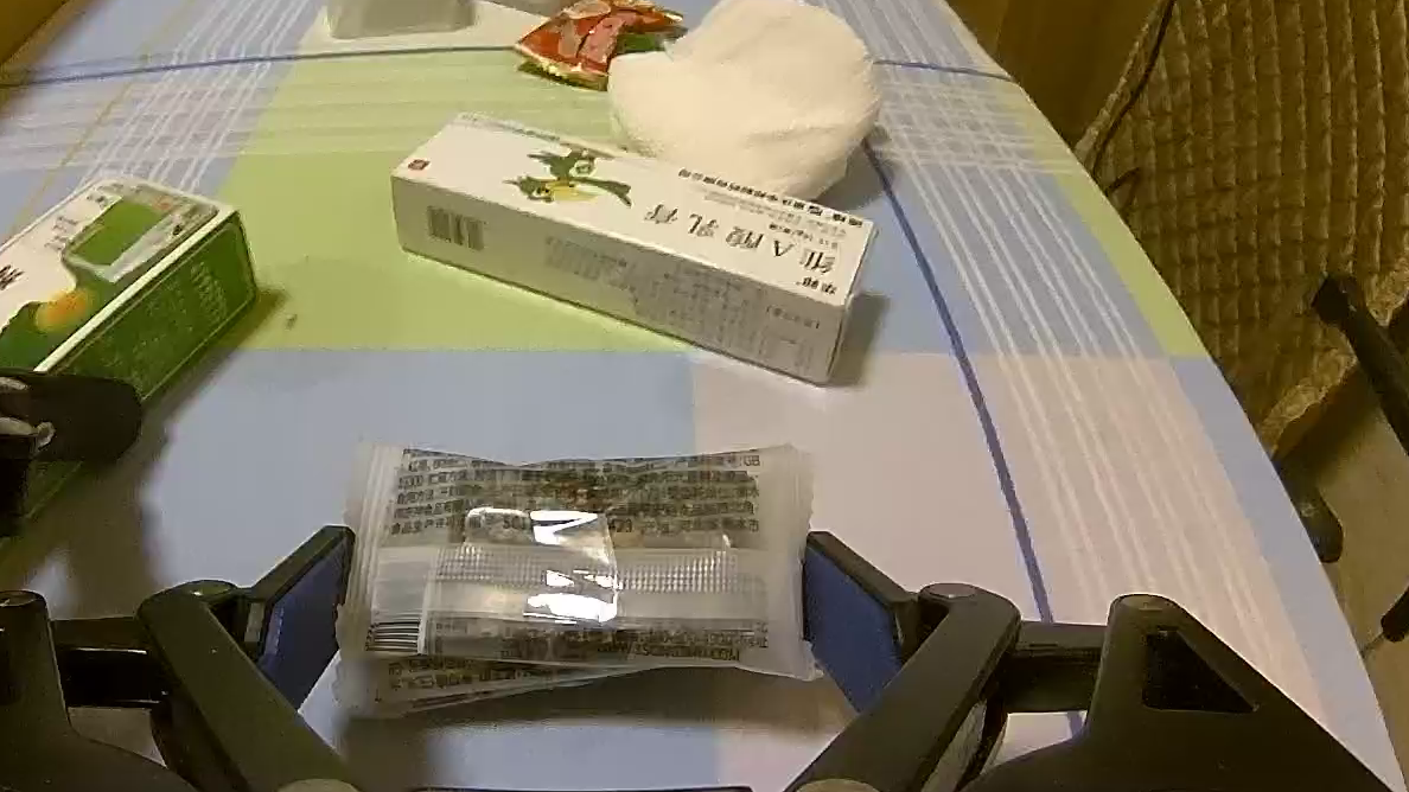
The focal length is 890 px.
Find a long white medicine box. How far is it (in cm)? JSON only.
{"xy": [641, 249], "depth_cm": 21.7}
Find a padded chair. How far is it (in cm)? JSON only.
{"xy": [1314, 82], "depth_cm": 50.5}
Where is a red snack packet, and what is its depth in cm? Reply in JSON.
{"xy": [598, 34], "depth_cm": 33.1}
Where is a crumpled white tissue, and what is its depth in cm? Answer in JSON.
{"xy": [746, 82], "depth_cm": 27.1}
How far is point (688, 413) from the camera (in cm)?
21.1
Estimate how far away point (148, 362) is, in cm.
20.2
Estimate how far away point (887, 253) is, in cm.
25.9
